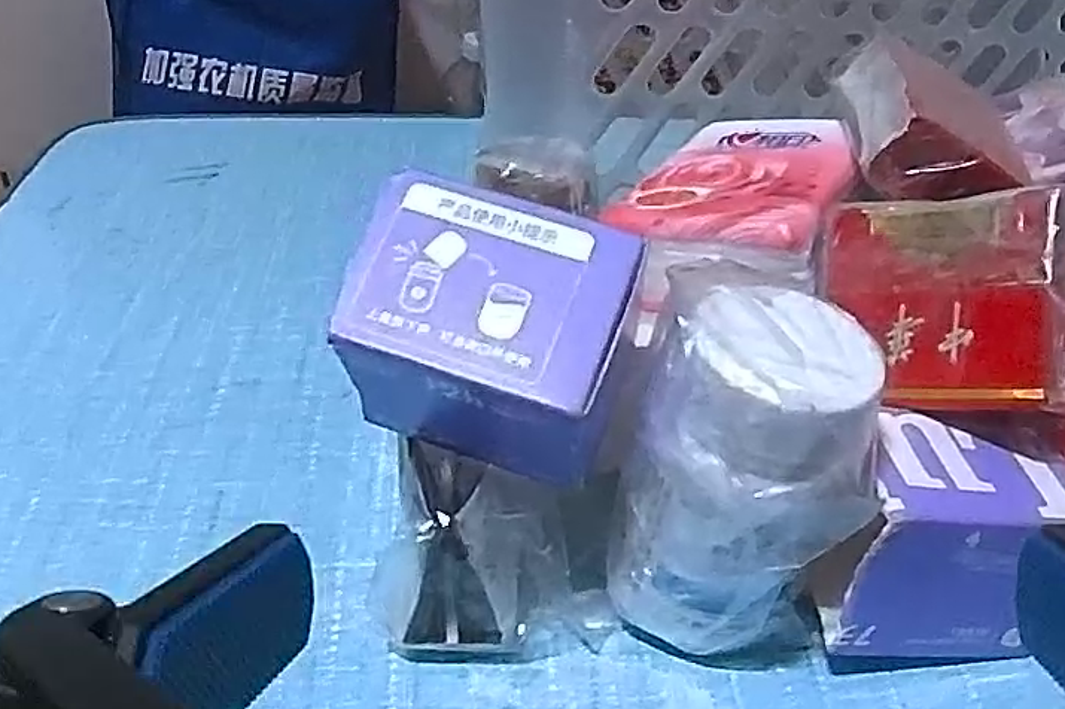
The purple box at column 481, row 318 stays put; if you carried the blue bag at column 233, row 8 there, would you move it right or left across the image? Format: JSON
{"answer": "right"}

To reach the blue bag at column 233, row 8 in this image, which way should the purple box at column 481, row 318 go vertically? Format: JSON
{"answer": "up"}

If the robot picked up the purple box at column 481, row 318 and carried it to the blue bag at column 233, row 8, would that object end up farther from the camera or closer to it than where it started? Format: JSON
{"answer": "farther"}

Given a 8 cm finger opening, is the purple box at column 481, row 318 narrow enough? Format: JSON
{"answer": true}

